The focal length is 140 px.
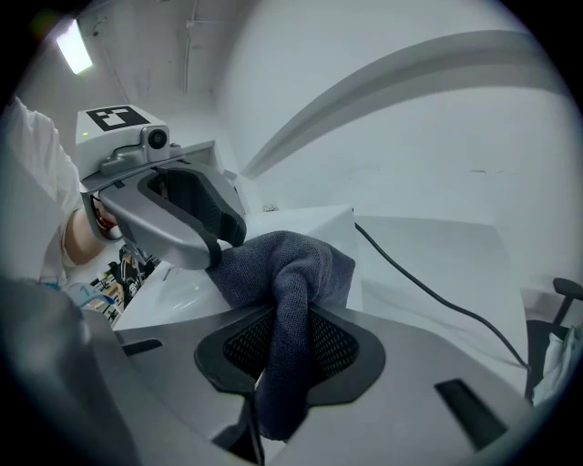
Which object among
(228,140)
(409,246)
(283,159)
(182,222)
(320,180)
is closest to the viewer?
(182,222)

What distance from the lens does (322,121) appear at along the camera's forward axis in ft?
2.428

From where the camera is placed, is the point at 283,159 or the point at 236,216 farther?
the point at 283,159

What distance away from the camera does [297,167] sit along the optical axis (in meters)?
1.140

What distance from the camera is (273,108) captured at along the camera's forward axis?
819 mm

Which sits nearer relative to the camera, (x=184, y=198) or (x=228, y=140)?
(x=184, y=198)

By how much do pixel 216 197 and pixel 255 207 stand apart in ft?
6.878

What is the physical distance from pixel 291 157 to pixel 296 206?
1.557 ft

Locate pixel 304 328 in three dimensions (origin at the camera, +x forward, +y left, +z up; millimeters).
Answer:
(84, -9, -63)

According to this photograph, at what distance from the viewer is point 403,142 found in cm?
46.8

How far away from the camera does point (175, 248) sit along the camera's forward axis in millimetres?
63

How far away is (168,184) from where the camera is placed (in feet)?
0.323

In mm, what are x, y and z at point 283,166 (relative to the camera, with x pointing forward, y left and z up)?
(1272, 81, 683)

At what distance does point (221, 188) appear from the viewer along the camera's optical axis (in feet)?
0.342

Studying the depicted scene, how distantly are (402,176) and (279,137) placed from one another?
3.225 feet

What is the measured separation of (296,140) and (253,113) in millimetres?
536

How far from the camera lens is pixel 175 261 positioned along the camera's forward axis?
6.7 cm

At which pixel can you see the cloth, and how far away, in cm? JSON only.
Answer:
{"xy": [294, 263], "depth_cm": 10.9}
